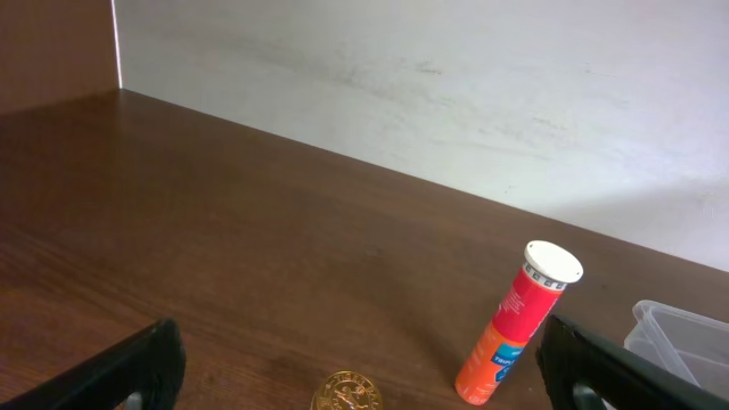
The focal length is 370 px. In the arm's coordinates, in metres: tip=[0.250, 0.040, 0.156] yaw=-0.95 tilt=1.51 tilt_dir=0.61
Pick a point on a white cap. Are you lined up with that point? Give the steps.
White cap: at (550, 260)
Spot straight below the gripper: below the image
Error right in the image ≈ 0.118 m
Error up in the image ≈ 0.105 m
Image right, in the arm's axes = (cos(yaw), sin(yaw)) = (cos(-0.95), sin(-0.95)) = (0.582, -0.813)
Image up, in the arm's axes = (-sin(yaw), cos(yaw)) = (0.813, 0.582)
Move = error right * image right + error up * image up = 0.118 * (0.582, -0.813) + 0.105 * (0.813, 0.582) = (0.154, -0.035) m
New position = tip + move = (0.250, 0.040) + (0.154, -0.035) = (0.404, 0.005) m
Length of the move = sqrt(0.154^2 + (-0.035)^2) = 0.158 m
Lined up (within 0.02 m)? 0.158 >= 0.02, so no
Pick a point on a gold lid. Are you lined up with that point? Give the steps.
Gold lid: at (347, 392)
Spot straight below the gripper: below the image
Error right in the image ≈ 0.028 m
Error up in the image ≈ 0.096 m
Image right, in the arm's axes = (cos(yaw), sin(yaw)) = (cos(-0.95), sin(-0.95)) = (0.582, -0.813)
Image up, in the arm's axes = (-sin(yaw), cos(yaw)) = (0.813, 0.582)
Move = error right * image right + error up * image up = 0.028 * (0.582, -0.813) + 0.096 * (0.813, 0.582) = (0.094, 0.033) m
New position = tip + move = (0.250, 0.040) + (0.094, 0.033) = (0.344, 0.073) m
Length of the move = sqrt(0.094^2 + 0.033^2) = 0.100 m
Lined up (within 0.02 m)? 0.100 >= 0.02, so no
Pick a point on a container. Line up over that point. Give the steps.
Container: at (672, 349)
Spot straight below the gripper: below the image
Error right in the image ≈ 0.219 m
Error up in the image ≈ 0.093 m
Image right, in the arm's axes = (cos(yaw), sin(yaw)) = (cos(-0.95), sin(-0.95)) = (0.582, -0.813)
Image up, in the arm's axes = (-sin(yaw), cos(yaw)) = (0.813, 0.582)
Move = error right * image right + error up * image up = 0.219 * (0.582, -0.813) + 0.093 * (0.813, 0.582) = (0.203, -0.124) m
New position = tip + move = (0.250, 0.040) + (0.203, -0.124) = (0.453, -0.084) m
Length of the move = sqrt(0.203^2 + (-0.124)^2) = 0.238 m
Already lined up (within 0.02 m)? 0.238 >= 0.02, so no
